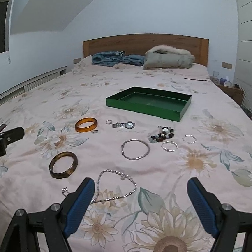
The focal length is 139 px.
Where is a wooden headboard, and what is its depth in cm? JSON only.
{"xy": [145, 42], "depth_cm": 153.7}
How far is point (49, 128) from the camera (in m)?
0.399
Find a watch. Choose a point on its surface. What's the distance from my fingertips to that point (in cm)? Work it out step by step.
Where the fingertips would meet: at (142, 178), depth ≈ 12.9 cm
Watch: at (124, 124), depth ≈ 41.2 cm
Forward = object depth − fingertip depth = 41.2 − 12.9 = 28.3 cm
Right of the fingertips ≈ -5.2 cm
Down from the fingertips ≈ -8.5 cm
Total distance = √(forward² + right² + down²) = √(28.3² + (-5.2)² + (-8.5)²) = 30.0 cm
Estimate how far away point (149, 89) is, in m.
0.638
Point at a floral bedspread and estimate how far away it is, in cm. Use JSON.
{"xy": [199, 128], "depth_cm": 39.0}
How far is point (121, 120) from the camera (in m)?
0.435
